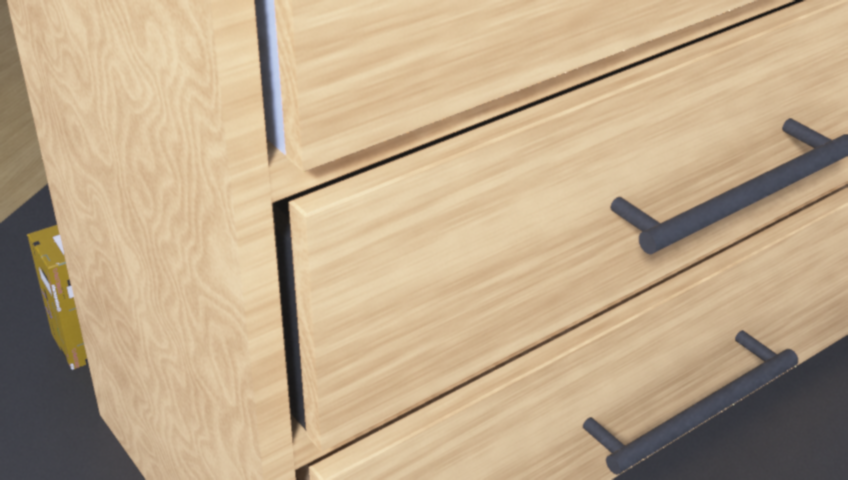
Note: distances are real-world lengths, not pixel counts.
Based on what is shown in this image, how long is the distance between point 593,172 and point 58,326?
0.407 m

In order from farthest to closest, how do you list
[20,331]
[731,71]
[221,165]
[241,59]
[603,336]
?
1. [20,331]
2. [603,336]
3. [731,71]
4. [221,165]
5. [241,59]

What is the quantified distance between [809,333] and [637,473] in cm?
14.8

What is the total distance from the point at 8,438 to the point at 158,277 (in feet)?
0.865

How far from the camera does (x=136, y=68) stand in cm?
45.2

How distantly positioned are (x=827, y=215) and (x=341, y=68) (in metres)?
0.384

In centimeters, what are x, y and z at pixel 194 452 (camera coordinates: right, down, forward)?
(-11.5, 10.7, 58.6)

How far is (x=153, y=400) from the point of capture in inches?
24.28

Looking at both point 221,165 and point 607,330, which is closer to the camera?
point 221,165

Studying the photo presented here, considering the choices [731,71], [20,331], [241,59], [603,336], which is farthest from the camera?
[20,331]

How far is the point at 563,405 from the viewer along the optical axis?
0.606m

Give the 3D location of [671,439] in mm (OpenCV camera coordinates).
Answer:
(131, 106, 620)

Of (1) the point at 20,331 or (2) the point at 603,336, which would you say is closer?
(2) the point at 603,336

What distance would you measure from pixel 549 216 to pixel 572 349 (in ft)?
0.315

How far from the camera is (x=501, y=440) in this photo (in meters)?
0.586

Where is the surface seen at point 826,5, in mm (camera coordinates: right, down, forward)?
(196, -114, 570)

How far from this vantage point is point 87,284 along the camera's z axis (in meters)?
0.645

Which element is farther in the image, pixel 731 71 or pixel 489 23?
pixel 731 71

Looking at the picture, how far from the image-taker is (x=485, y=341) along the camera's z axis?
0.535 meters

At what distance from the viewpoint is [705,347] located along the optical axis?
2.196 ft

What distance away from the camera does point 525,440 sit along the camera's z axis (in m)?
0.600

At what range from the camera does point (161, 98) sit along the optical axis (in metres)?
0.441

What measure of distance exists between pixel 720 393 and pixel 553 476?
103 millimetres
